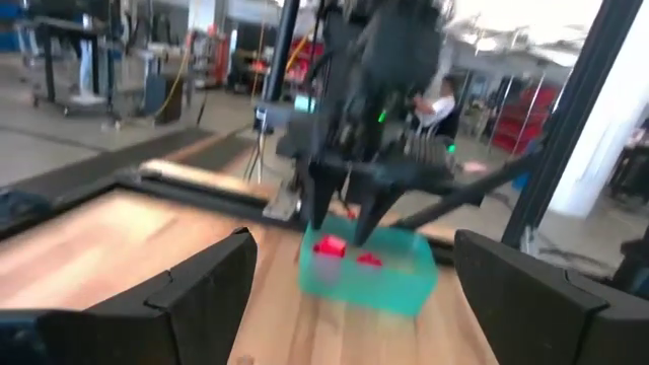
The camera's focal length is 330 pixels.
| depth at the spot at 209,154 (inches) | 136.5 |
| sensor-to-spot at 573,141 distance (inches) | 19.2 |
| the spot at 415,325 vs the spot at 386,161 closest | spot at 386,161 |
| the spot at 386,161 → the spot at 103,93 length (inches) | 190.9 |
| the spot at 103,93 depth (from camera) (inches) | 159.8 |
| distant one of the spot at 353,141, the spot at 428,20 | spot at 353,141 |
